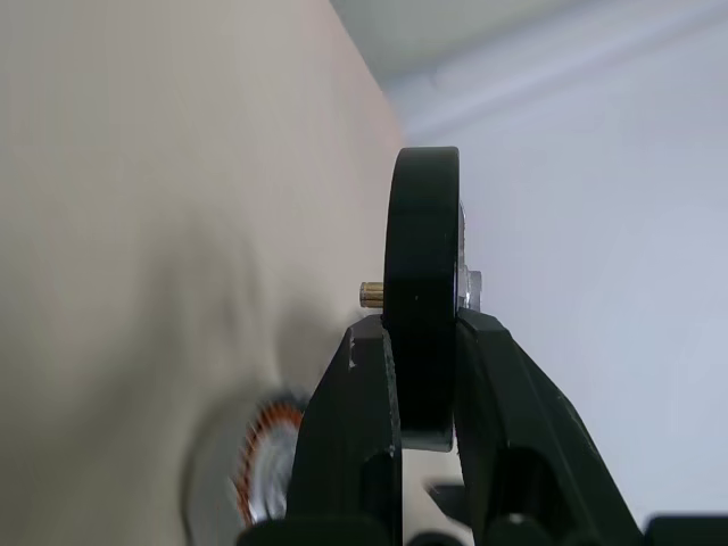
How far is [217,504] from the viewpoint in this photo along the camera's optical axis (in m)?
0.16

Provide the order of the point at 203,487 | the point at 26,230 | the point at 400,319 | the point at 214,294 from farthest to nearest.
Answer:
the point at 214,294
the point at 203,487
the point at 26,230
the point at 400,319

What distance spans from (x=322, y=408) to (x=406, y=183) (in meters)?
0.05

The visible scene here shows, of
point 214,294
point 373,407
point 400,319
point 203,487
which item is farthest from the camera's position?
point 214,294

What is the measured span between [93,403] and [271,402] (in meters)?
0.07

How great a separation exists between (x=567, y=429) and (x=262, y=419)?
0.14 meters

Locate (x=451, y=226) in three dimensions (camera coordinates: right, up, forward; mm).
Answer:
(18, 11, 92)

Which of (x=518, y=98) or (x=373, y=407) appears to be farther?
(x=518, y=98)

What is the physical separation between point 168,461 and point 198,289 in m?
0.07

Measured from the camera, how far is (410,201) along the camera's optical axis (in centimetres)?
9.6

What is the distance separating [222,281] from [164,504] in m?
0.10

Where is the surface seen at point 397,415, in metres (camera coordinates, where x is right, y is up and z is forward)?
(0.005, -0.021, 0.069)

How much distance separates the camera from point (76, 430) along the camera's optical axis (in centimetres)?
13.4

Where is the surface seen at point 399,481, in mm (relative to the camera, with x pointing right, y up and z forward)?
(5, -29, 65)

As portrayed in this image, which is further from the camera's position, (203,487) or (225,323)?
(225,323)

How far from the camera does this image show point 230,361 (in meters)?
0.21

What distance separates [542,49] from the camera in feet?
3.16

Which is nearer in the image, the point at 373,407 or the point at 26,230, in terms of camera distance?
the point at 373,407

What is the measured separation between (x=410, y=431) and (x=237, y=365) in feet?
0.46

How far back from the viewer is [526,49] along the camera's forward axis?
974 millimetres

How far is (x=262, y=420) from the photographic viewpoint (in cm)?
18.6

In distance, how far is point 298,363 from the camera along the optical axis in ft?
0.89

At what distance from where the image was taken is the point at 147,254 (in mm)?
178
